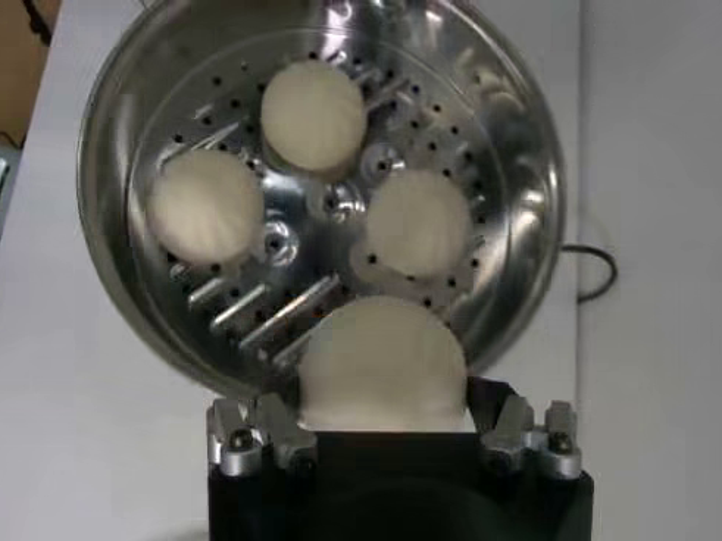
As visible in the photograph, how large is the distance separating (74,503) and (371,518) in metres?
0.423

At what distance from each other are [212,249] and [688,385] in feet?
1.265

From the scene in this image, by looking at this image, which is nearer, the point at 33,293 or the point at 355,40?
the point at 355,40

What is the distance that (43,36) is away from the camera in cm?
126.5

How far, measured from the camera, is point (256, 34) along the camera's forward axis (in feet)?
1.187

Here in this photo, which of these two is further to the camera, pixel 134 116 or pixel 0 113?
pixel 0 113

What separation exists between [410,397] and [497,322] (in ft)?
0.384

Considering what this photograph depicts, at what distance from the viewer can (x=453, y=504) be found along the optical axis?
0.128 meters

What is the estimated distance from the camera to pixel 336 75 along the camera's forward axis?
1.100 ft

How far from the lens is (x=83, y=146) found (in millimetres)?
268

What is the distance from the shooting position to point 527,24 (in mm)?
611

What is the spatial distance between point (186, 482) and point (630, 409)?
420 millimetres

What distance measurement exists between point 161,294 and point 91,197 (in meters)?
0.081

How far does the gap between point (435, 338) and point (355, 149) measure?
0.179m

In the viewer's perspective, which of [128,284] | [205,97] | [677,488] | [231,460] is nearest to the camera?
[231,460]

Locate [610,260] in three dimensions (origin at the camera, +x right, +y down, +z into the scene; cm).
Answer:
(25.5, -1.0, 49.5)

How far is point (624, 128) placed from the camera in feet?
1.741

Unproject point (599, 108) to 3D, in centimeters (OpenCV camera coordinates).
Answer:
(28.5, -19.4, 58.2)

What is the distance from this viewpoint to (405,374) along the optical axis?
212 mm

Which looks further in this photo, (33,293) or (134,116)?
(33,293)

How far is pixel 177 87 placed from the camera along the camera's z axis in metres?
0.352

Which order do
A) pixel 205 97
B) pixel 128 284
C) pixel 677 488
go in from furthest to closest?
pixel 677 488
pixel 205 97
pixel 128 284

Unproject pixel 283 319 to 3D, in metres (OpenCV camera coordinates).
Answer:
(-0.055, 0.034, 0.340)
